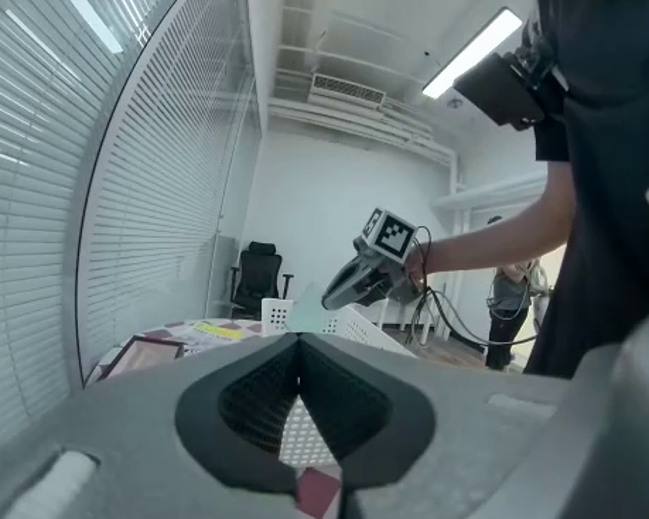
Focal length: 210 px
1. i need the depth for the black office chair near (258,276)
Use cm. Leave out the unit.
249.7
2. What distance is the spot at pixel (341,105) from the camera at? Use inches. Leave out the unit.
87.3
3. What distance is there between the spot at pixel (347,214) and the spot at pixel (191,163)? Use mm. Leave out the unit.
2372
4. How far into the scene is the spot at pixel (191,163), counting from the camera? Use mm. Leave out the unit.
781
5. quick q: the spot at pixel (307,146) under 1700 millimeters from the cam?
no
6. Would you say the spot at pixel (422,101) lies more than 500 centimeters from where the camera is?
no
